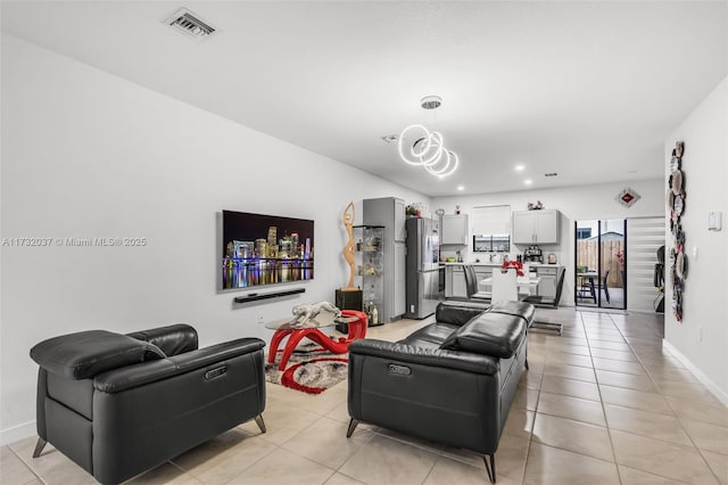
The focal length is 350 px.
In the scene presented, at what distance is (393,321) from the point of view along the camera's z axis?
633cm

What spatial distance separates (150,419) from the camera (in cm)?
184

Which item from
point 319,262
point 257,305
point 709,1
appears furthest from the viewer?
point 319,262

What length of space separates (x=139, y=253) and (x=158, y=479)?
6.07 ft

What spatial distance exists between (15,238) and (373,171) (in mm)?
4922

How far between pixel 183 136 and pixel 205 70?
862 millimetres

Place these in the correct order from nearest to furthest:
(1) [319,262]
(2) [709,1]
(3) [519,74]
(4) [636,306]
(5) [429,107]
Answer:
(2) [709,1] → (3) [519,74] → (5) [429,107] → (1) [319,262] → (4) [636,306]

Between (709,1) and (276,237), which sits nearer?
(709,1)

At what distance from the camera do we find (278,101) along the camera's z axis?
3439 millimetres

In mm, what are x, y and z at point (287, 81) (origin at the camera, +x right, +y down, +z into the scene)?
(-659, -1382, 3029)

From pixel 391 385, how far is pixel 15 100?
3180mm

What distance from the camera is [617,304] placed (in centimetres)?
795

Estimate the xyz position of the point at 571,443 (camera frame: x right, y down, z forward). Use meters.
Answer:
(1.38, 1.34, 2.35)

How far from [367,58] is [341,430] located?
2.73 metres

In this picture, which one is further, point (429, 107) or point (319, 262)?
point (319, 262)

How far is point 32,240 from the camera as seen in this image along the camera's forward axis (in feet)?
8.14

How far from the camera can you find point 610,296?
8547 mm

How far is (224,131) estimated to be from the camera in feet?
12.7

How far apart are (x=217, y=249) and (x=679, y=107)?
4.94m

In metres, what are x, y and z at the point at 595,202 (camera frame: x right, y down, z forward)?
(5.06, -0.88, 7.71)

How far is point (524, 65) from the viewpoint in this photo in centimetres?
271

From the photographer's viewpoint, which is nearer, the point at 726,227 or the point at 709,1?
the point at 709,1

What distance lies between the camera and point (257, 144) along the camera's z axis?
14.0 feet
